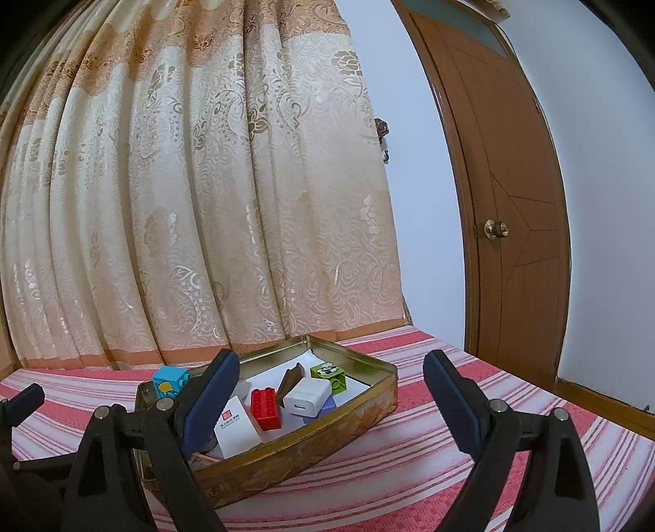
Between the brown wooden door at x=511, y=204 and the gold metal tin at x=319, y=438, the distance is 0.888 m.
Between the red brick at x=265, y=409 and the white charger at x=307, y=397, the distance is 0.056 m.
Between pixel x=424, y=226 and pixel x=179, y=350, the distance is 0.625 m.
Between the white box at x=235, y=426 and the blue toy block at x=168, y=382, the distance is 0.105 m.
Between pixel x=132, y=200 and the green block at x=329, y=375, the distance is 0.490 m.
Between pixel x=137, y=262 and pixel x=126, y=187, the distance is 0.163 m.
